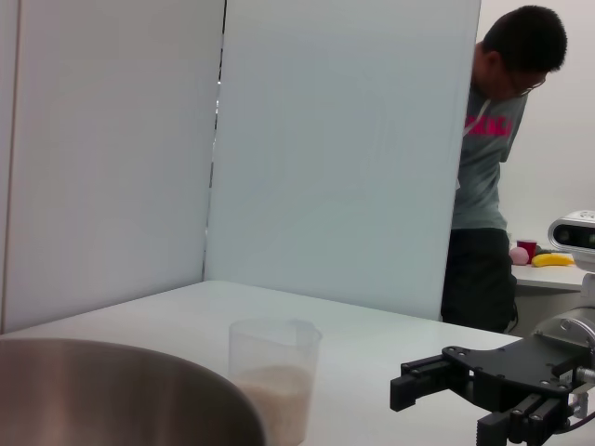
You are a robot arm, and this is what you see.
Query: I'm wondering how far point (317, 223) is from the cup seen at (273, 371). Give it in cm.
Result: Just about 51.8 cm.
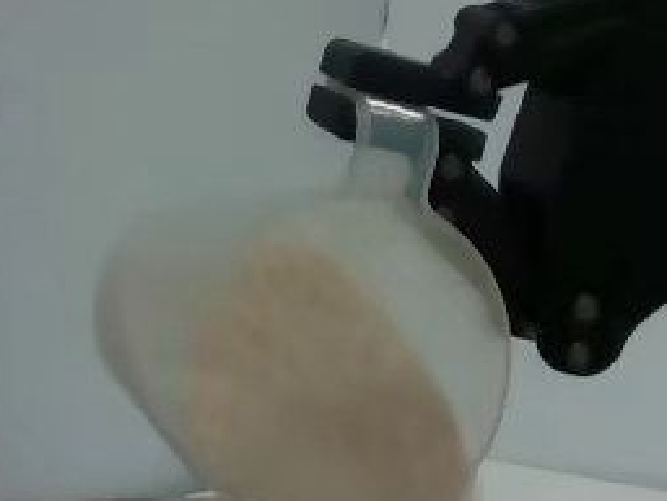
Query: I'm wondering how far point (94, 3) is from point (234, 71). Give it in cm.
Result: Just about 11.6 cm.
